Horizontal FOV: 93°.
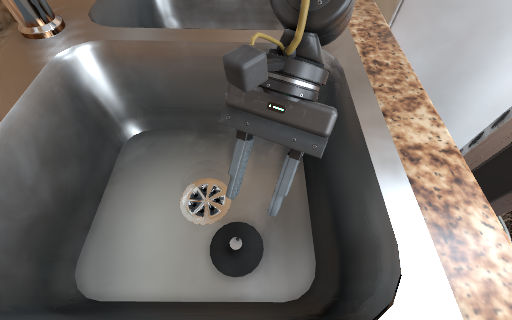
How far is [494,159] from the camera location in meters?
0.713

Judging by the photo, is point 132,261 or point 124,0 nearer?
point 132,261

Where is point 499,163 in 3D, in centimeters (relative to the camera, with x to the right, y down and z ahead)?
(70.5, 1.0, 71.0)

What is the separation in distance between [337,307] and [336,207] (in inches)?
4.76

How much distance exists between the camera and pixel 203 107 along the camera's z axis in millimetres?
464

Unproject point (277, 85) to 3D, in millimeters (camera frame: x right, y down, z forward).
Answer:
(19, -68, 222)

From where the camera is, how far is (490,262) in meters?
0.201

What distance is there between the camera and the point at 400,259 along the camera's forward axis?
197 millimetres

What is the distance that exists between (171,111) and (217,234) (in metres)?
0.251

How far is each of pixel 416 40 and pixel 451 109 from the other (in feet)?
1.346

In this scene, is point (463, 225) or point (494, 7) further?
point (494, 7)

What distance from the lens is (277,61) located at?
0.668 feet

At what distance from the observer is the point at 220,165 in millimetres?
454

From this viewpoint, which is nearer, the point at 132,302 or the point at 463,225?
the point at 463,225

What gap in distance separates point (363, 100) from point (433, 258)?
0.602ft

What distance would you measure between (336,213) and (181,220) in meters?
0.239

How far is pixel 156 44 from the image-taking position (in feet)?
1.207

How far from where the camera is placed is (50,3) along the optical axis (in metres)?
0.422

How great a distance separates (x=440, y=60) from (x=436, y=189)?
2.582 feet

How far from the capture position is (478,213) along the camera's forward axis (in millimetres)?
224

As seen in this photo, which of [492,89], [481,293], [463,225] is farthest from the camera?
[492,89]

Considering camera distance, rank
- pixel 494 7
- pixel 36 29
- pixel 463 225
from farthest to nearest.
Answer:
pixel 494 7
pixel 36 29
pixel 463 225

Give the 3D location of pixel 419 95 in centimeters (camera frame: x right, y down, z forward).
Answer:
(20.9, -8.2, 31.3)
